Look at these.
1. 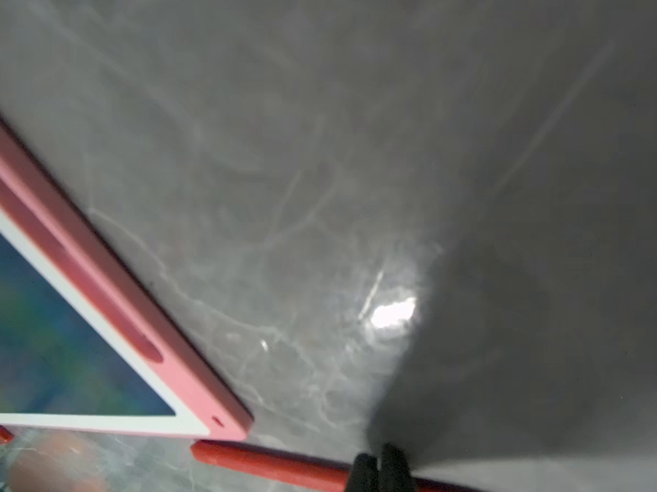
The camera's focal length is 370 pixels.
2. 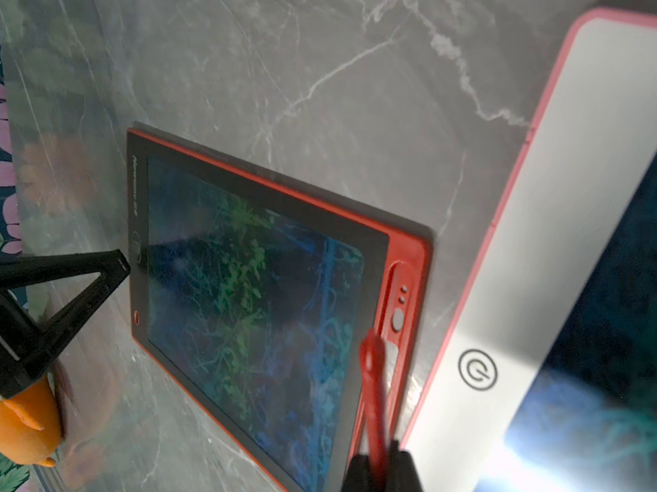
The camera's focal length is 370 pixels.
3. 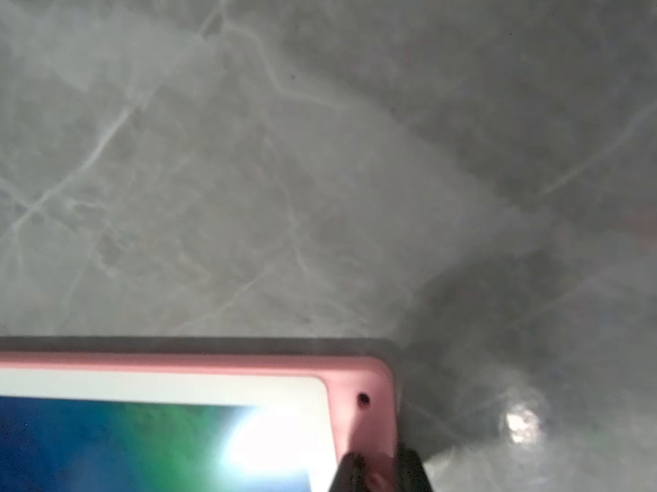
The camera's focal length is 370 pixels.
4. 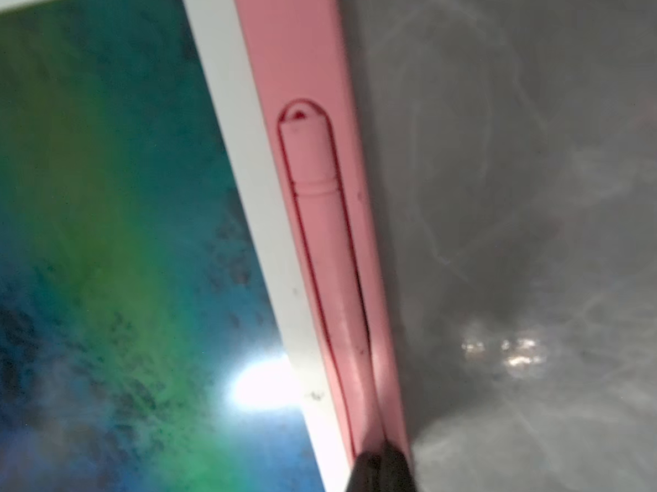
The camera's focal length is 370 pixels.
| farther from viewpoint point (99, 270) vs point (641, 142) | Point (99, 270) |
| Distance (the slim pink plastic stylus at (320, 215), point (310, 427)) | 52 mm |
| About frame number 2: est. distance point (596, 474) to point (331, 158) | 127 mm |
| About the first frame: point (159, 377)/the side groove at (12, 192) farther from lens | Point (159, 377) |
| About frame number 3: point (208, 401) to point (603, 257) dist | 98 mm |
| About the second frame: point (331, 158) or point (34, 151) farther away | Point (34, 151) |
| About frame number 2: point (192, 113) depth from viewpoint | 203 mm |
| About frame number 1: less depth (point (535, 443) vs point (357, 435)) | Point (535, 443) |
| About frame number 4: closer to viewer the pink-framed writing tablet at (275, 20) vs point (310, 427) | The pink-framed writing tablet at (275, 20) |
